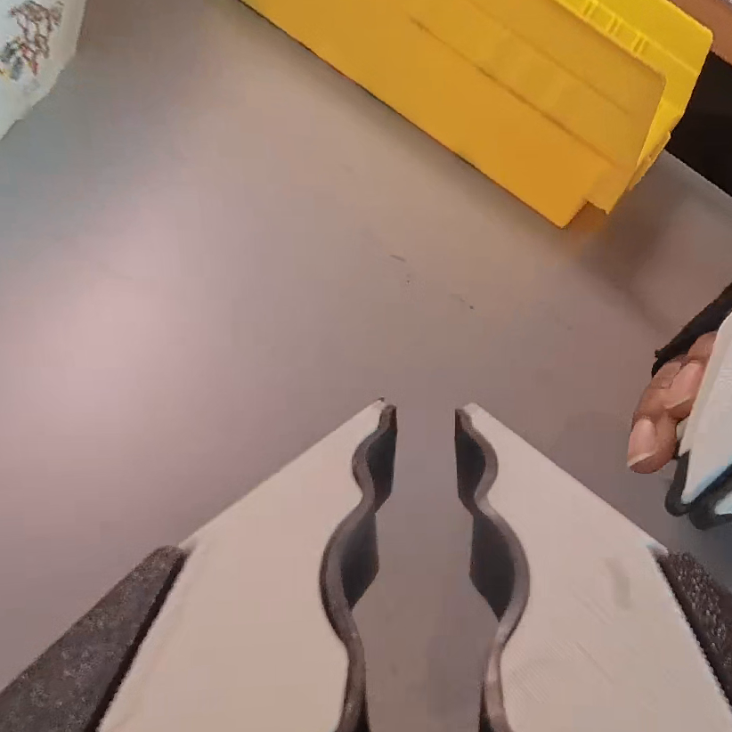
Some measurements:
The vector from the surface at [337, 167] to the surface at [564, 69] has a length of 13.6 cm.
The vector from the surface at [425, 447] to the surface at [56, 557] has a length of 13.4 cm.
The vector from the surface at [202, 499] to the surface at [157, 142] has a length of 19.6 cm.
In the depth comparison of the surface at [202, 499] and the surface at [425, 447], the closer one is the surface at [202, 499].
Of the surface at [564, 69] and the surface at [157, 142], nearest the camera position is the surface at [157, 142].
